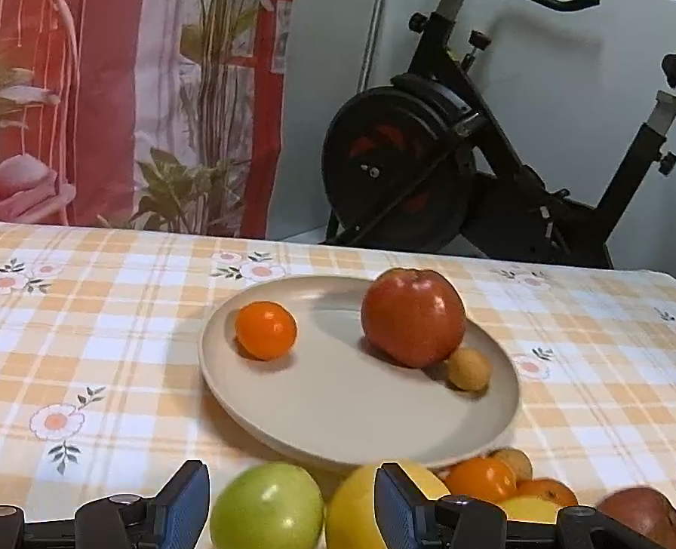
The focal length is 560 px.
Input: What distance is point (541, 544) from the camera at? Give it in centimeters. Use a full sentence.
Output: The distance between the lens and point (541, 544) is 9.0 cm.
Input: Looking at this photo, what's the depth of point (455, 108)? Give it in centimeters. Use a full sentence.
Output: Along the camera's viewing axis, point (455, 108) is 132.6 cm out.
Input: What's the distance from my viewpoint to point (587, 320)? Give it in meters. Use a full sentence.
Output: Looking through the camera, point (587, 320) is about 0.485 m away.
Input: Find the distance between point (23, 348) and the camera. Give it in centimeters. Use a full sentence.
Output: In this image, the depth of point (23, 348) is roughly 32.3 cm.
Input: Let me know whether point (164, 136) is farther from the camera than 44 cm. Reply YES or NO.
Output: YES
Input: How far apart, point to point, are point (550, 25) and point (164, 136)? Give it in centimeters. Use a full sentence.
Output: The estimated distance from point (164, 136) to point (550, 25) is 111.5 cm.
